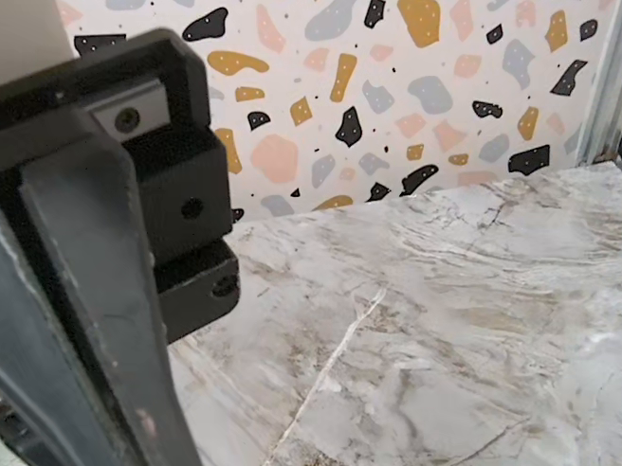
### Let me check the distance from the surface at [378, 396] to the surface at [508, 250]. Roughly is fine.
247 millimeters

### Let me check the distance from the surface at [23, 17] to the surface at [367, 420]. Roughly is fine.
412 millimeters

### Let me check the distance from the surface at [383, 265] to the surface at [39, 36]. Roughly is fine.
542 millimeters

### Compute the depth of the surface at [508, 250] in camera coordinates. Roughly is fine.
676 millimeters

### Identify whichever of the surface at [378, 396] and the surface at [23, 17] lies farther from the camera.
the surface at [378, 396]

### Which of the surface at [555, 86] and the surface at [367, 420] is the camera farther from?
the surface at [555, 86]

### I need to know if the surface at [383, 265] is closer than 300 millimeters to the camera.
no

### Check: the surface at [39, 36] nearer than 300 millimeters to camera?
yes

